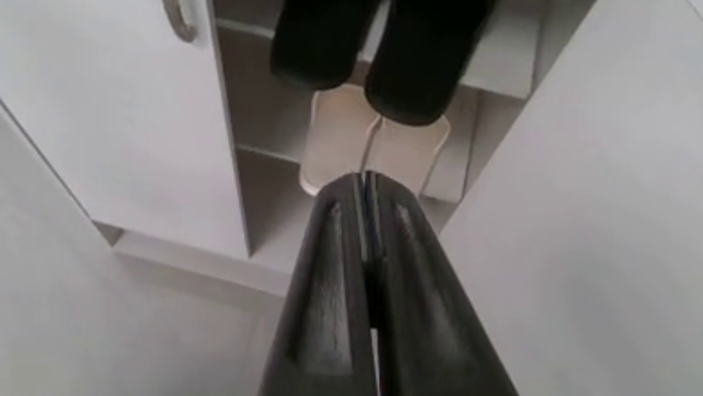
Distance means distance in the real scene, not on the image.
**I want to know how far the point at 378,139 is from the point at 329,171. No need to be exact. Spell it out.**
Three inches.

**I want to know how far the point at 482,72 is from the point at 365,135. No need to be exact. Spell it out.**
Eight inches.

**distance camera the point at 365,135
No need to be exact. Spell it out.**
Twenty-eight inches.

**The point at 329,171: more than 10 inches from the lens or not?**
Yes.

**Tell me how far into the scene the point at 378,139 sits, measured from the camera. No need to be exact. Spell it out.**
Twenty-nine inches.

